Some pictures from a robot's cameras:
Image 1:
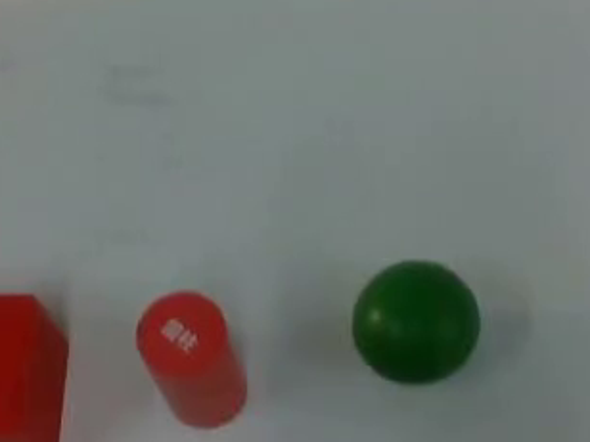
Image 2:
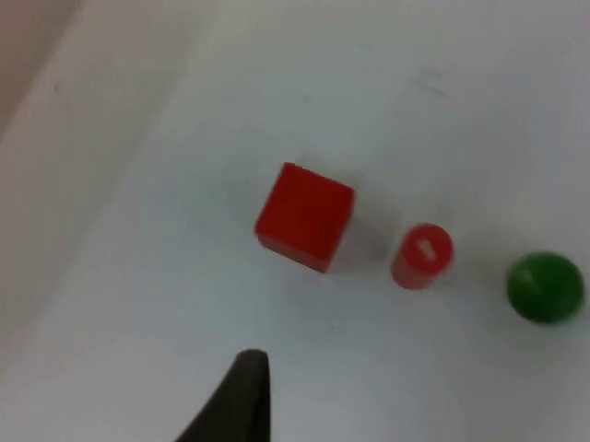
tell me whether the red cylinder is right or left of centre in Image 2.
Right.

